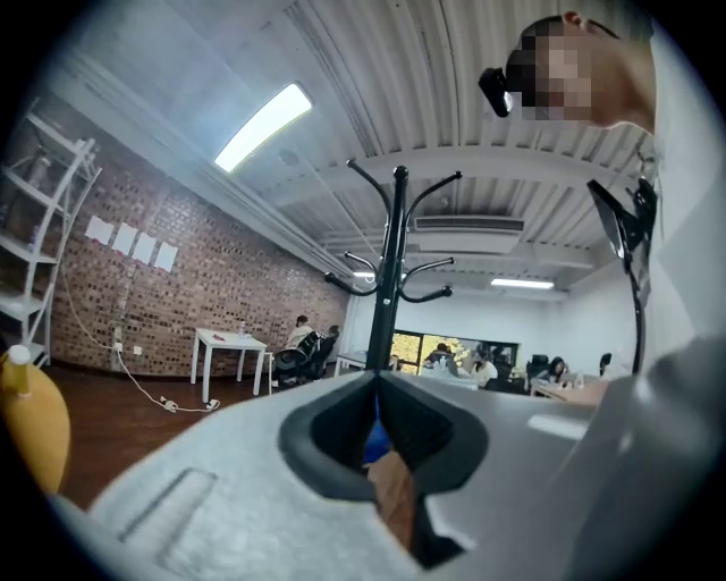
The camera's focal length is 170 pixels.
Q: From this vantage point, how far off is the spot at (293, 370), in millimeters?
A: 2211mm
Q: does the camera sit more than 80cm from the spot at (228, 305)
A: yes
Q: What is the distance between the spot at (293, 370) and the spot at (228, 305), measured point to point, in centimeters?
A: 128.9cm
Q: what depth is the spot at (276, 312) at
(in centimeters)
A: 271.7cm
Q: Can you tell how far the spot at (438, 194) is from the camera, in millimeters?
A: 1801mm
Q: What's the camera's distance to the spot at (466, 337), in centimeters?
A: 371.9cm
